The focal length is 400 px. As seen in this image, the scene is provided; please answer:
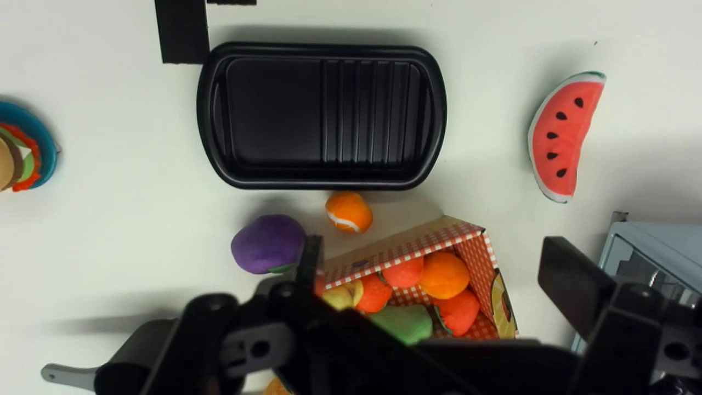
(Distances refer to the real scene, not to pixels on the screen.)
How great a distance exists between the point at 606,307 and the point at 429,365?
0.05 metres

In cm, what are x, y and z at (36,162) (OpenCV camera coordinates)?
(-33.9, -4.0, 43.2)

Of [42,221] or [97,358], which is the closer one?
[42,221]

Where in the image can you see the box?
[402,244]

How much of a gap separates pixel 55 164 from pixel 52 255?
0.12 m

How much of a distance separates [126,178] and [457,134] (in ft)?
1.25

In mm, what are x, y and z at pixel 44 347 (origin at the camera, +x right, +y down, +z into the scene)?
(-418, 201, 546)

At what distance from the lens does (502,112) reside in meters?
0.45

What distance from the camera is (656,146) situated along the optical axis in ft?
1.54

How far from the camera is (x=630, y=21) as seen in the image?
0.41 meters

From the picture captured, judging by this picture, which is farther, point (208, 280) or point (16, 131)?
point (208, 280)

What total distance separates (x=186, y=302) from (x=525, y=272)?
1.461ft

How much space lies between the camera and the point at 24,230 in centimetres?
48.1

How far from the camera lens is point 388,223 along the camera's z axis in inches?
19.48

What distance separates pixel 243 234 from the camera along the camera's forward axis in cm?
44.7

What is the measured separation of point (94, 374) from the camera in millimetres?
471

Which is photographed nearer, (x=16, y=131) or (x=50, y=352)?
(x=16, y=131)

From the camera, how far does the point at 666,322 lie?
0.358 ft
